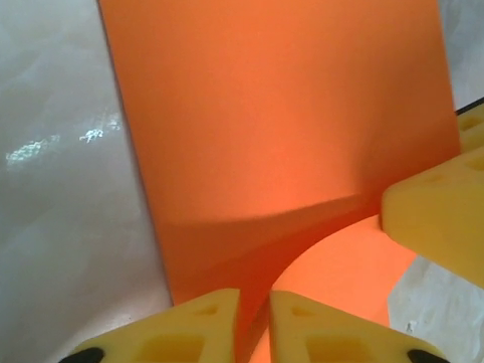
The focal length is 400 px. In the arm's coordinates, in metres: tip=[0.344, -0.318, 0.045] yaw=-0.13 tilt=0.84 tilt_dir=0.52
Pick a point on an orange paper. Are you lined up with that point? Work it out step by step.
Orange paper: pixel (275, 44)
Spot straight below the gripper: (209, 289)
Offset right in the picture ~ 0.010 m
Offset up in the picture ~ 0.067 m
Picture right, in the arm's axes = (cos(yaw), sin(yaw)) = (cos(-0.13), sin(-0.13)) = (0.992, -0.130)
Picture up, in the arm's axes = (-sin(yaw), cos(yaw)) = (0.130, 0.992)
Move = offset right * picture right + offset up * picture up = 0.010 * (0.992, -0.130) + 0.067 * (0.130, 0.992) = (0.019, 0.065) m
Goal = tip + move = (0.344, -0.318) + (0.019, 0.065) = (0.363, -0.253) m
Distance to move = sqrt(0.019**2 + 0.065**2) = 0.068 m
Lined up (within 0.02 m)? 0.068 >= 0.02, so no
